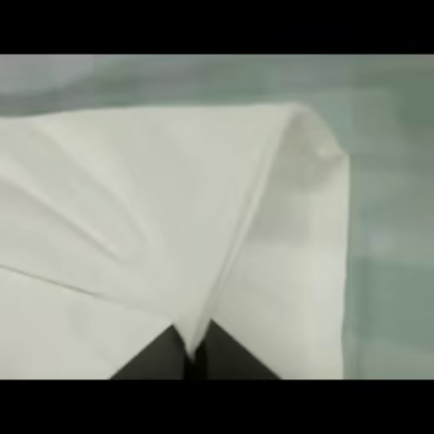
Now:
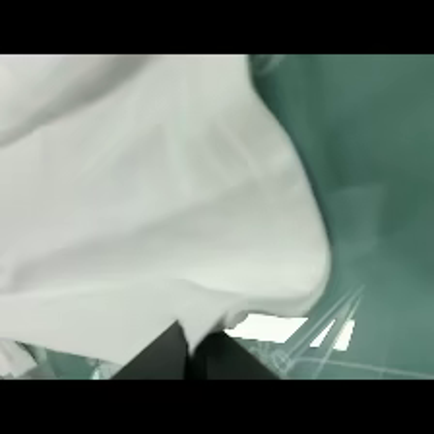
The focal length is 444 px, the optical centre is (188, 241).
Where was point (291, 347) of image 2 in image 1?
out of view
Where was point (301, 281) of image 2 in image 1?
out of view
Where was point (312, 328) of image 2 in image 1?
out of view
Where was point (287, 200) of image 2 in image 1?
out of view
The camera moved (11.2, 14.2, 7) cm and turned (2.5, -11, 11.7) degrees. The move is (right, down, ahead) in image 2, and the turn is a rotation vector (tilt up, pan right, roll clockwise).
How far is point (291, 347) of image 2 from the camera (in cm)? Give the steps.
Match in image 1: out of view, so can't triangulate
Estimated depth ~ 21.3 cm
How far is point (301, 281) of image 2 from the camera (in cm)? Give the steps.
Match in image 1: out of view, so can't triangulate
Estimated depth ~ 19.2 cm
